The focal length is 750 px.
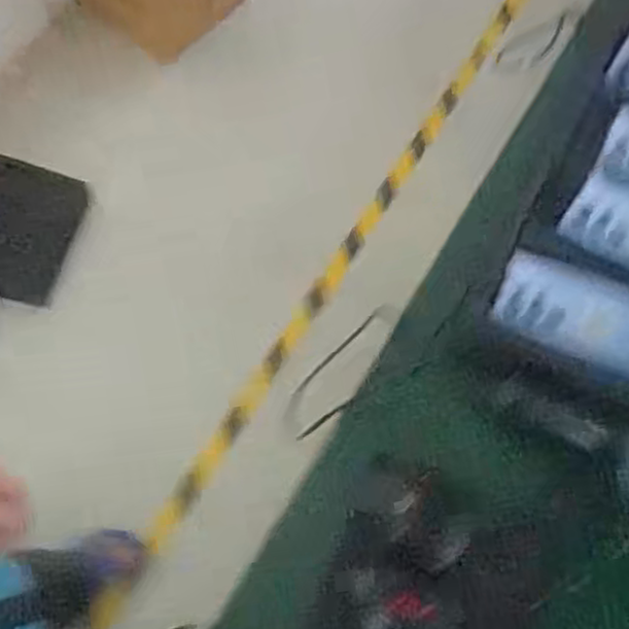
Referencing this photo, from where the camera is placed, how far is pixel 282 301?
1664mm

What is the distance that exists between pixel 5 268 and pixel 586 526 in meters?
1.256

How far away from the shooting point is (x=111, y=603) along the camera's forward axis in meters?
1.231

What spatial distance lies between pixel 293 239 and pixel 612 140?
38.64 inches

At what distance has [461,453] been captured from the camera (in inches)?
28.17

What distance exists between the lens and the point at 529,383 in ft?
2.406

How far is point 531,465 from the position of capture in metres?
0.701

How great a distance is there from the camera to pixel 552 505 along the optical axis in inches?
26.79

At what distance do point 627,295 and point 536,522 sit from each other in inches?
9.88

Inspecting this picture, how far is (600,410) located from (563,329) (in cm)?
8.6

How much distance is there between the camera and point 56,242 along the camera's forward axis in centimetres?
155.7

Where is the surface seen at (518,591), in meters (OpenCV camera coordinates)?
(0.180, 0.248, 0.650)

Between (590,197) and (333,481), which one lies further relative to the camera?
(590,197)

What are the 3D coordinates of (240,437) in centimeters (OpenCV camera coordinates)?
(-14.1, 24.1, 140.0)

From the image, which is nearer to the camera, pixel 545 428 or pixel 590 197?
pixel 545 428

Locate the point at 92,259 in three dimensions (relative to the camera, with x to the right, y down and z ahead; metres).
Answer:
(-0.471, -0.106, 1.576)

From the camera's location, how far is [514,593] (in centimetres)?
64.9

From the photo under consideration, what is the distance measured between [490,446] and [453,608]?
157 mm

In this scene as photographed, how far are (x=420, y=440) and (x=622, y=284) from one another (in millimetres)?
259

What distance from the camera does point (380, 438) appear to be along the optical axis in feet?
2.397
